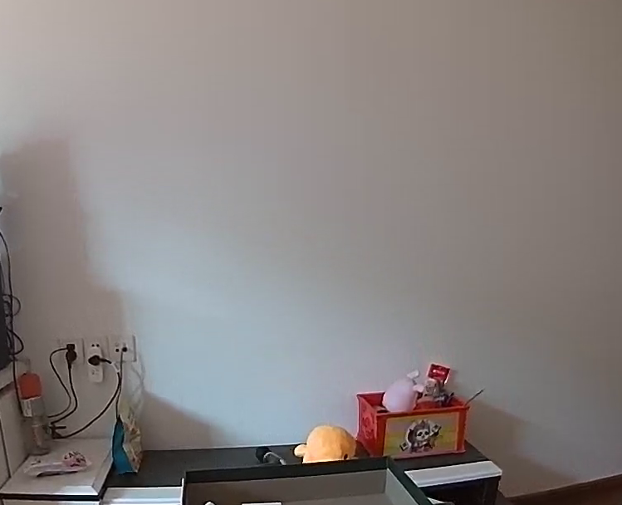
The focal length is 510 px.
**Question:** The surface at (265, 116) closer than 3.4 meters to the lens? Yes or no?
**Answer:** yes

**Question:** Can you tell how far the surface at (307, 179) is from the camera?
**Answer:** roughly 1.68 meters

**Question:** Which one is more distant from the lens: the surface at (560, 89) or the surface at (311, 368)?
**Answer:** the surface at (560, 89)

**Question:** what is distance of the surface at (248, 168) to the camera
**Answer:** roughly 1.64 meters

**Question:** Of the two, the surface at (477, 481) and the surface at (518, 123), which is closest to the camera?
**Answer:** the surface at (477, 481)

